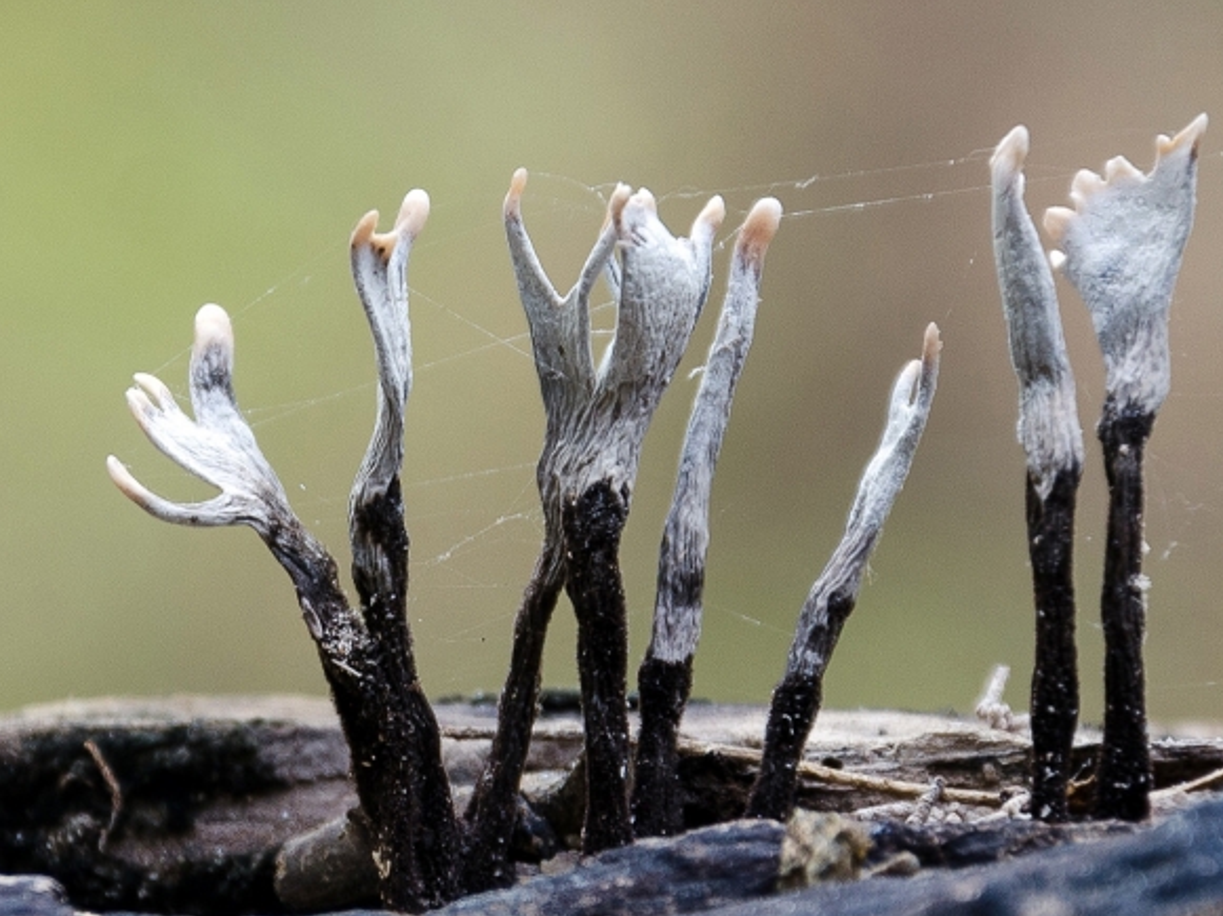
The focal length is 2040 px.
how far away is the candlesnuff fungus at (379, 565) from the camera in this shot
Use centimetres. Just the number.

11

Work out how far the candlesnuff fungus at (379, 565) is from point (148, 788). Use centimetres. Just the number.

5

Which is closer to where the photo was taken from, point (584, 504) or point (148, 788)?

point (584, 504)

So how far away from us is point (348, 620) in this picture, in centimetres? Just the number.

11

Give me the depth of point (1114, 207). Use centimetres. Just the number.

11

